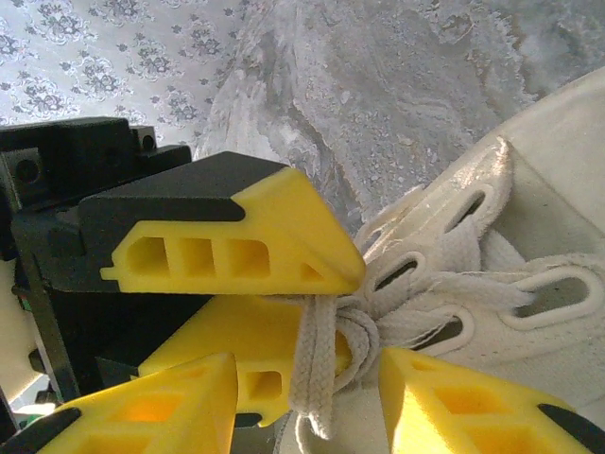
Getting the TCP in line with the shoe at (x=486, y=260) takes 5 cm to the right and 2 cm up.
